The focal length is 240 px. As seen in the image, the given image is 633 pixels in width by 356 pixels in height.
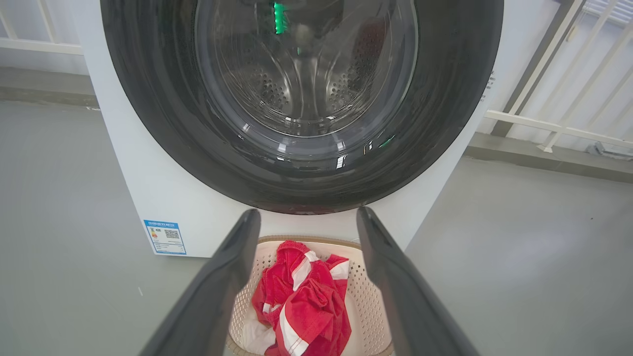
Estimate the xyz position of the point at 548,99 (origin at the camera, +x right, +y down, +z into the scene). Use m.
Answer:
(1.328, -0.528, 1.335)

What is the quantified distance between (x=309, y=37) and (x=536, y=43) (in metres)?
1.54

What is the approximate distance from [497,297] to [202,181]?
817mm

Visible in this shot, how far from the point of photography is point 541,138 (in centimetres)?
149.7

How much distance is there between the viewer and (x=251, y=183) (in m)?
0.41

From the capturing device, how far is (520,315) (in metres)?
0.63

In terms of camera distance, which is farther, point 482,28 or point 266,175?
point 266,175

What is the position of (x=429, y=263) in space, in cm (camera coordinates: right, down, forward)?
(33.7, 22.3, 72.6)

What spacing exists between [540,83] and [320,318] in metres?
1.75

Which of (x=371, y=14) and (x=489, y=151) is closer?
(x=371, y=14)

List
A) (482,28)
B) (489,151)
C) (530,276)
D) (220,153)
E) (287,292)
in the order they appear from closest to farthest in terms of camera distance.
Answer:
(482,28) → (220,153) → (287,292) → (530,276) → (489,151)

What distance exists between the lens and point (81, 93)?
1054mm

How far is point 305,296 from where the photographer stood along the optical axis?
382 mm

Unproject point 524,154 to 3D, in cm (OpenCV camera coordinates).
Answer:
(124.0, -21.8, 141.8)

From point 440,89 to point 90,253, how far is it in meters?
0.83

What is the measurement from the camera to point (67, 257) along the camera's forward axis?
1.801 ft

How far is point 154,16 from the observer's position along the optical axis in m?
0.28

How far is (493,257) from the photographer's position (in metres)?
0.80

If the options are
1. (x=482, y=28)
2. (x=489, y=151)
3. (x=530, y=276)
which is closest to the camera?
(x=482, y=28)

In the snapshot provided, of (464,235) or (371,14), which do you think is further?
(464,235)

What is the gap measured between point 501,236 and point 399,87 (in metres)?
0.84

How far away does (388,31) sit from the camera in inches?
12.93

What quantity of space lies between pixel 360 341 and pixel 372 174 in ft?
1.16
